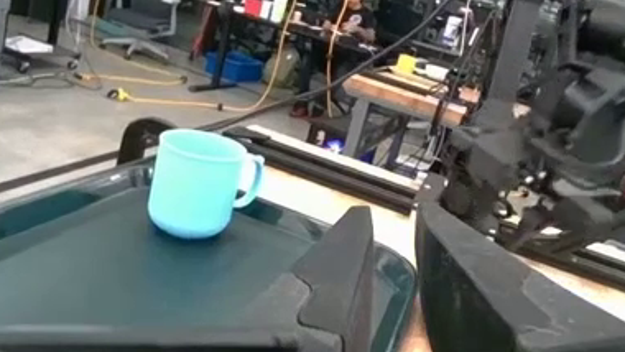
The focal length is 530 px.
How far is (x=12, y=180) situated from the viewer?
2.41 meters

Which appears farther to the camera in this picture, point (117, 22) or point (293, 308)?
point (117, 22)

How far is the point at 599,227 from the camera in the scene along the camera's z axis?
48.6 centimetres

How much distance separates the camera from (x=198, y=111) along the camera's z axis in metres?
4.08

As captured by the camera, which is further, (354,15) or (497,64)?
(354,15)

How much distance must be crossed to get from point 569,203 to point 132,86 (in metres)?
4.19

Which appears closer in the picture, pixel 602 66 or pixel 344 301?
pixel 344 301

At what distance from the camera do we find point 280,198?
0.71 metres

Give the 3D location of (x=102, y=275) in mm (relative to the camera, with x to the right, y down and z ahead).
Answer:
(-170, 80, 454)

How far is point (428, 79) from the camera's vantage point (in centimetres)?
222.5

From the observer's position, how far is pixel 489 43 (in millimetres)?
690

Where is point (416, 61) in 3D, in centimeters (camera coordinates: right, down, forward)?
(50.3, -54.8, 249.6)

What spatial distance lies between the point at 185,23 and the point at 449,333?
5252 millimetres

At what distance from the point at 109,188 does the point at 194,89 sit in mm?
4137

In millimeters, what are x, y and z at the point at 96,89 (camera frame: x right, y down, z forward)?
(-1599, -647, 4037)

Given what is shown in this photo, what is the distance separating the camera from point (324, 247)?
0.277ft

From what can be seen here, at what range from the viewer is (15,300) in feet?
1.30

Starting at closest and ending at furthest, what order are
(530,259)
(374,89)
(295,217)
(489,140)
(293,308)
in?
(293,308) < (489,140) < (295,217) < (530,259) < (374,89)

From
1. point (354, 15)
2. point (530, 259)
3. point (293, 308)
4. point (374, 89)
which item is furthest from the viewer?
point (354, 15)

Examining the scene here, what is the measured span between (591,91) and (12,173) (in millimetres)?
2559

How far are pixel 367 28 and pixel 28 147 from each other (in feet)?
8.56

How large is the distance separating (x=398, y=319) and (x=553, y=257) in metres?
0.35

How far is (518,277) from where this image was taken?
7.2 cm
